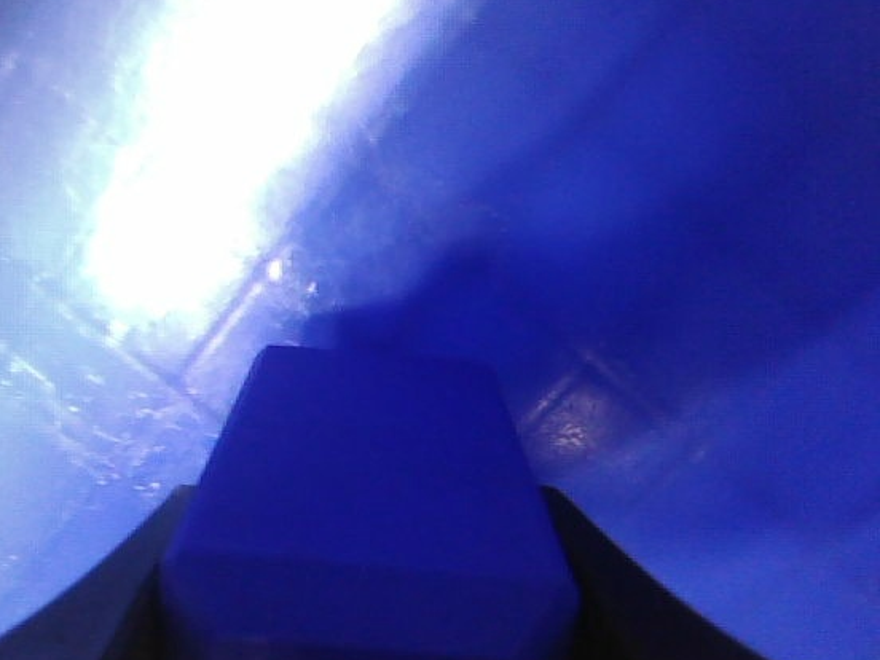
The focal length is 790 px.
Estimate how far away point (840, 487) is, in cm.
14.9
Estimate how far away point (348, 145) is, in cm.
14.5
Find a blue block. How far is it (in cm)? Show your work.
Location: (364, 573)
Edges: (169, 551), (560, 551)
Span in pixels = 560 − 169 = 391 px
Physical span ≈ 4.3 cm
Depth = focal length × physical span / span in pixels = 790 × 4.3 / 391 = 8.7 cm
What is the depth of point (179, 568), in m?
0.08
